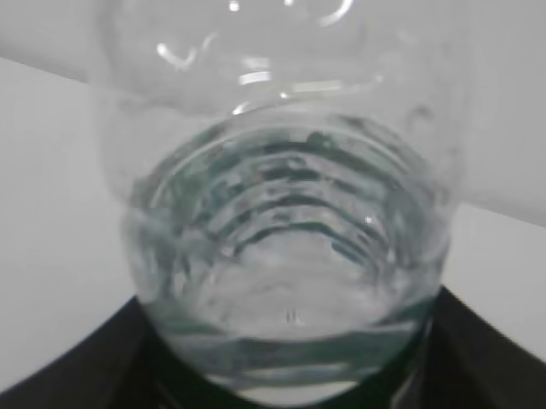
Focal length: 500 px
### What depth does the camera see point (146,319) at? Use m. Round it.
0.09 m

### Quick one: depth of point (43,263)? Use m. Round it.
0.30 m

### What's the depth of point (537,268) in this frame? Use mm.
339 mm

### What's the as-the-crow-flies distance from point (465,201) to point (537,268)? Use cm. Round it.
7 cm

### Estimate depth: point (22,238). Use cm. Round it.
32 cm

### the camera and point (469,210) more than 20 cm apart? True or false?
true

